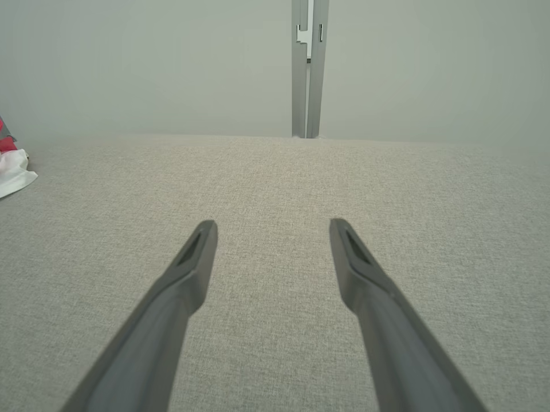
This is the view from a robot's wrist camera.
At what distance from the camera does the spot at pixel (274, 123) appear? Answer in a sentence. The distance between the lens and the spot at pixel (274, 123) is 78.1 centimetres.
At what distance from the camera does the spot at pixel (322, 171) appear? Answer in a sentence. The distance between the lens and the spot at pixel (322, 171) is 37.2 centimetres.
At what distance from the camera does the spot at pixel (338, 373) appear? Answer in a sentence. The distance between the lens and the spot at pixel (338, 373) is 18.7 centimetres.
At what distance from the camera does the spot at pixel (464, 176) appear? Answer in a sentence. The distance between the lens and the spot at pixel (464, 176) is 36.2 centimetres.
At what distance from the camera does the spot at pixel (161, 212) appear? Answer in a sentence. The distance between the lens and the spot at pixel (161, 212) is 30.9 centimetres.
